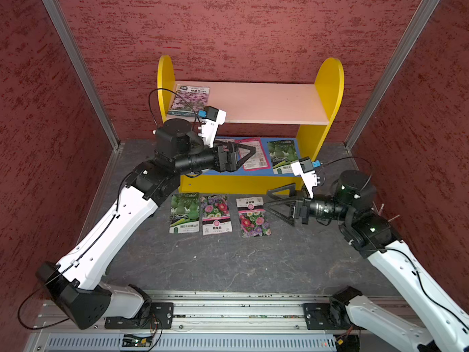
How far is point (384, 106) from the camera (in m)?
1.017
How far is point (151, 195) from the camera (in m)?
0.452
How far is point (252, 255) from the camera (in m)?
0.882
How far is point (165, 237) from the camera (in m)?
0.925
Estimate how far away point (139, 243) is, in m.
0.914
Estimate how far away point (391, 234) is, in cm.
49.3
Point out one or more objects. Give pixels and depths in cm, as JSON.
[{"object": "green gourd seed bag", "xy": [184, 218], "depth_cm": 96.8}, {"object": "aster seed bag top", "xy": [216, 219], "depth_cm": 96.6}]
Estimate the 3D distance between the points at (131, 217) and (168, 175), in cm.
10.3
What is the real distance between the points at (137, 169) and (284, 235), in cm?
65.8
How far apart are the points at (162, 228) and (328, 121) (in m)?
0.697
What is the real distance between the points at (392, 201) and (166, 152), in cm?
93.1
